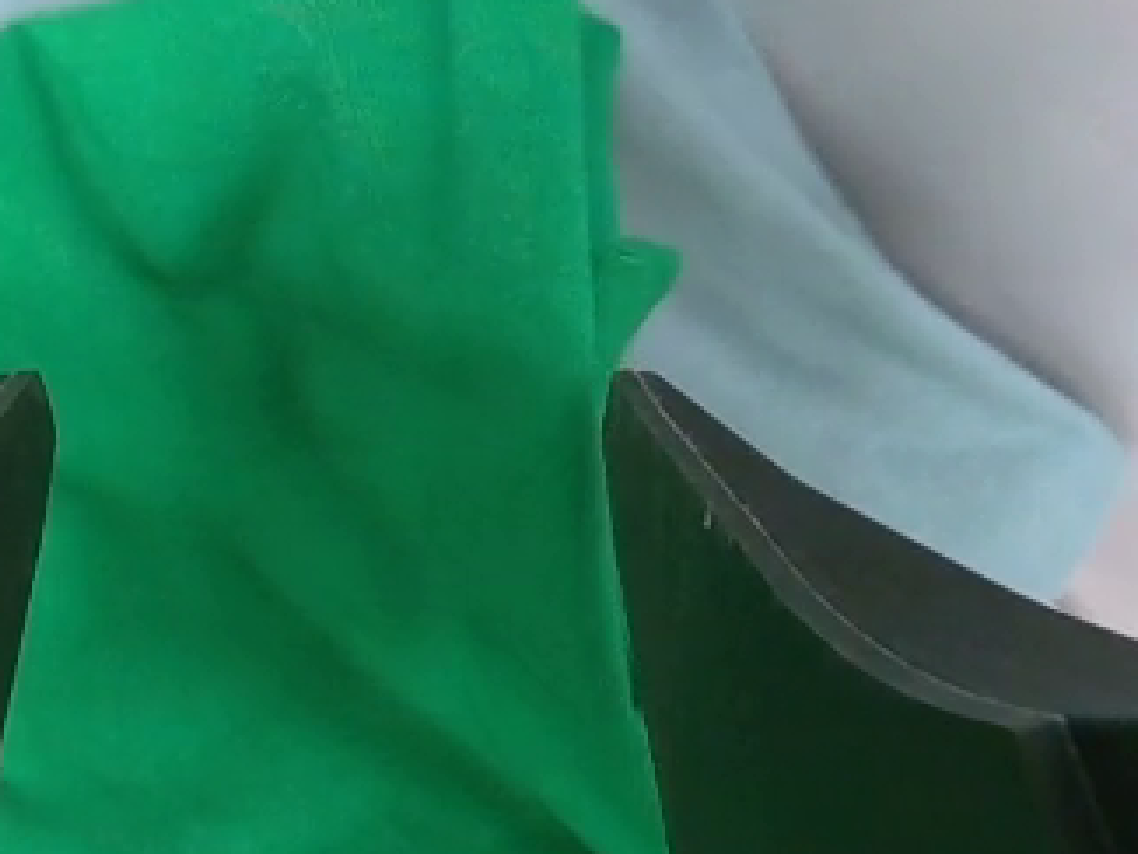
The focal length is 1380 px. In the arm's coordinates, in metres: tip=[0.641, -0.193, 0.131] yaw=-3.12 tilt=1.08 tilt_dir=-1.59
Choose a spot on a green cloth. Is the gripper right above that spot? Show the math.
Green cloth: pixel (285, 211)
Spot straight below the gripper: (312, 437)
Offset right in the image ~ -0.003 m
Offset up in the image ~ 0.032 m
Image right, in the arm's axes = (cos(yaw), sin(yaw)) = (cos(-3.12), sin(-3.12)) = (-1.000, -0.022)
Image up, in the arm's axes = (-sin(yaw), cos(yaw)) = (0.022, -1.000)
Move = offset right * image right + offset up * image up = -0.003 * (-1.000, -0.022) + 0.032 * (0.022, -1.000) = (0.004, -0.032) m
New position = tip + move = (0.641, -0.193) + (0.004, -0.032) = (0.645, -0.225) m
Length of the move = sqrt(0.004**2 + (-0.032)**2) = 0.032 m
Lined up (within 0.02 m)? 0.032 >= 0.02, so no
